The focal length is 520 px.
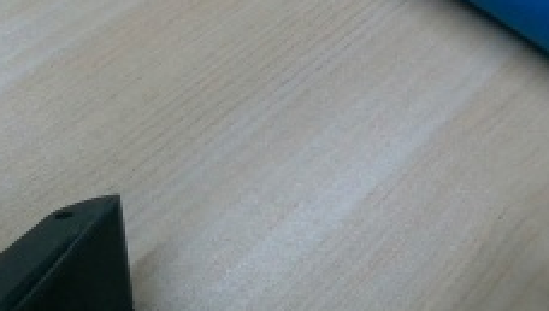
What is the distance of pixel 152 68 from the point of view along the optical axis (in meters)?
0.131

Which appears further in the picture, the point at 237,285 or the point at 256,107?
the point at 256,107

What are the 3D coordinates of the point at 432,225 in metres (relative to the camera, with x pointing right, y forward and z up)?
(0.033, 0.106, -0.015)

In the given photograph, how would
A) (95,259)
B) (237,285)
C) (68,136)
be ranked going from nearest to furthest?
(95,259) < (237,285) < (68,136)

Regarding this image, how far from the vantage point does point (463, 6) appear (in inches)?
5.49

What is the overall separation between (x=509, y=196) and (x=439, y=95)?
0.030 m

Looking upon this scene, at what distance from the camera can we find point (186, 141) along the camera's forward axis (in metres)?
0.120

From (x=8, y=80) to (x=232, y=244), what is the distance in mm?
71

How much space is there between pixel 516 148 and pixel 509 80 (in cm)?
2.0

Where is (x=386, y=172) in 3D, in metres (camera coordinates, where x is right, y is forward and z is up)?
(0.025, 0.113, -0.004)

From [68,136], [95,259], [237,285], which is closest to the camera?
[95,259]

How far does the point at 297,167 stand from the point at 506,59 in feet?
0.202

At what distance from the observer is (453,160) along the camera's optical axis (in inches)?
4.49

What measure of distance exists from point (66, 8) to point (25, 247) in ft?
0.301

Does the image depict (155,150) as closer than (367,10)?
Yes

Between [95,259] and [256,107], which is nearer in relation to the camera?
[95,259]

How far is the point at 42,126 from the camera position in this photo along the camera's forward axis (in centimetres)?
12.3

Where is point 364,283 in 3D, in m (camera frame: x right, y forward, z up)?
(0.018, 0.100, -0.025)

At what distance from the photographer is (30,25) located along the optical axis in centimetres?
14.0

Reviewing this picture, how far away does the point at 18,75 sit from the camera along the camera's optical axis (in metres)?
0.132

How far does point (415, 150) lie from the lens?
4.57 inches

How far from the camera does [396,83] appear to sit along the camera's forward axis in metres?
0.126
